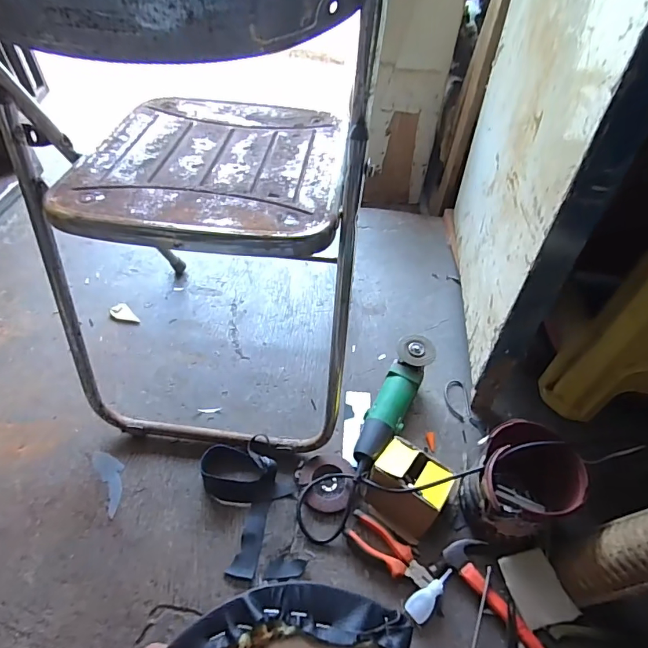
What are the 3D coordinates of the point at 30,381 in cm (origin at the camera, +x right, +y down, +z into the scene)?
(-56.9, 11.2, 84.8)

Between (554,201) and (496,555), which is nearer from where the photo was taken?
(554,201)

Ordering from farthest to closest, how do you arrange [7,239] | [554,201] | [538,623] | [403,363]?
[7,239] > [403,363] > [538,623] > [554,201]

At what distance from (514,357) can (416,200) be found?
886 millimetres

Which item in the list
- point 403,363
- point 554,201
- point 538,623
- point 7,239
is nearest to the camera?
point 554,201

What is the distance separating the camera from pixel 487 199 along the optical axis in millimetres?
863

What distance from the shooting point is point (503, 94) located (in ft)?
2.748

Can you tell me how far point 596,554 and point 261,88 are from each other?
1.446 m

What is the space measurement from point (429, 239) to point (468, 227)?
0.696ft

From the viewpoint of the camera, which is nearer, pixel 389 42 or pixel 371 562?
pixel 371 562

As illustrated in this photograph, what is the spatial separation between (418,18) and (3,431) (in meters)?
1.313

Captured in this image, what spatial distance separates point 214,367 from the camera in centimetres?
88.9

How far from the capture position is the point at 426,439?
80.6cm

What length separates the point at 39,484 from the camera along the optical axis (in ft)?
2.350

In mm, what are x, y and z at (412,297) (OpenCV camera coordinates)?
(210, -62, 1034)

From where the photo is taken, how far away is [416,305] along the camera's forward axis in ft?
3.341

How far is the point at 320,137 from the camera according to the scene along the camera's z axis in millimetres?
688

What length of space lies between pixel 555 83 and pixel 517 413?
22.37 inches

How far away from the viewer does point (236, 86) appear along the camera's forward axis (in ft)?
4.604

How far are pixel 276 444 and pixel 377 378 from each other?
249 mm

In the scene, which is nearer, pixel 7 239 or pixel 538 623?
pixel 538 623

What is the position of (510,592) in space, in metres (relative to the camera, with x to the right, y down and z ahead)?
(0.270, 0.388, 0.633)

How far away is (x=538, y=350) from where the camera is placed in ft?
2.863
